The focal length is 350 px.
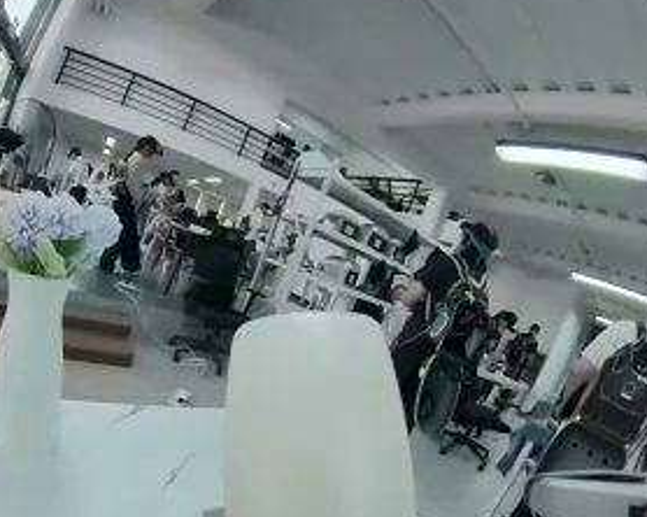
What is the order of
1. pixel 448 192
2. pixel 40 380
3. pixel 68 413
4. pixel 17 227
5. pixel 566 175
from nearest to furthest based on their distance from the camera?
pixel 17 227
pixel 40 380
pixel 68 413
pixel 566 175
pixel 448 192

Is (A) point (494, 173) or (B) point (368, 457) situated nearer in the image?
(B) point (368, 457)

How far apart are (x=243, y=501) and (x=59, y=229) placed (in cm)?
35.1

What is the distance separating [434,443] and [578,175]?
9.717ft

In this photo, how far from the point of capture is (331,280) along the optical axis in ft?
11.08

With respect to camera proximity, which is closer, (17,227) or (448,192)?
(17,227)

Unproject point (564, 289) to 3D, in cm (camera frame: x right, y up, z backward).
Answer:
(368.8, -29.3, -484.5)

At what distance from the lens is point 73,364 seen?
196.5 centimetres

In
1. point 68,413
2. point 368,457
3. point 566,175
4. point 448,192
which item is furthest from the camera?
point 448,192

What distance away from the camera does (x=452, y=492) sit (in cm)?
204.2

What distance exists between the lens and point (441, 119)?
10.510 feet

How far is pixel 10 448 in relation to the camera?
31.2 centimetres

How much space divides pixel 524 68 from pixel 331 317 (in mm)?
2901

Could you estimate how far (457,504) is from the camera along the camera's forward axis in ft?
6.17

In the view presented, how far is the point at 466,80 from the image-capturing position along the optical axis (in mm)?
2750

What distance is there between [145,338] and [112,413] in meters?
2.69

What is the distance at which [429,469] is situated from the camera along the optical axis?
2.31m

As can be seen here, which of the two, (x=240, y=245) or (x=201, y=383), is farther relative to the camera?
(x=240, y=245)

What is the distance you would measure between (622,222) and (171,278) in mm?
5157

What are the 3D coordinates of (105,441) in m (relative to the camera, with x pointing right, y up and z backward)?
(-0.328, -0.251, -0.418)

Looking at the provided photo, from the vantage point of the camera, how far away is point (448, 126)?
3514 mm

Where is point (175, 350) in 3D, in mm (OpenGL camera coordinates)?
(-1265, -733, -2781)

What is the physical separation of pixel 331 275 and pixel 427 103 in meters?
1.86
